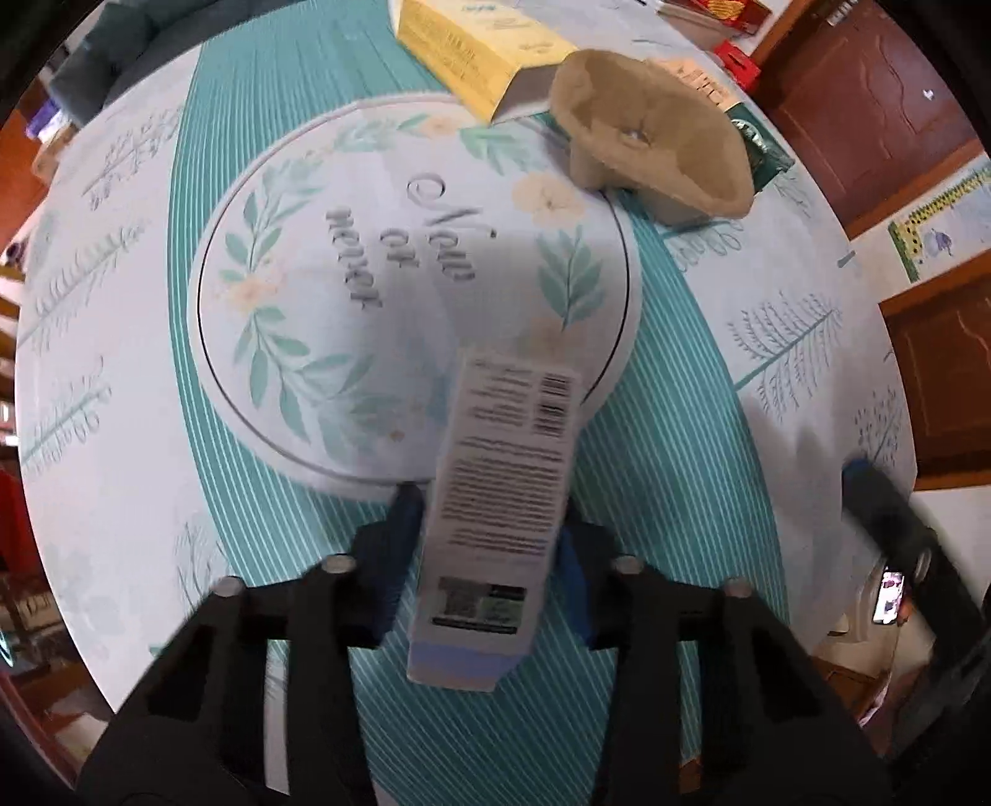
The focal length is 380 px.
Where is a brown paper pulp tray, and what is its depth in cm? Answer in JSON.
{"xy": [656, 147], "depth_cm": 17.9}
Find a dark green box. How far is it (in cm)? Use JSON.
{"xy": [762, 147], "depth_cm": 17.0}
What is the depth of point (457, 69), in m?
0.167
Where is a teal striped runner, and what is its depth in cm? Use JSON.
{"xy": [669, 470], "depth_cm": 15.0}
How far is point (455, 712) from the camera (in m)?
0.118
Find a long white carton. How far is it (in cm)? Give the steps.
Pixel: (502, 495)
Opposite edges: (426, 510), (558, 533)
Span in pixels = sqrt((558 - 426)^2 + (533 - 510)^2) = 134 px
Actual span ≈ 3.6 cm
Depth = focal length * actual span / span in pixels = 380 * 3.6 / 134 = 10.2 cm
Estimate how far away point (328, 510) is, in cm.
12.9
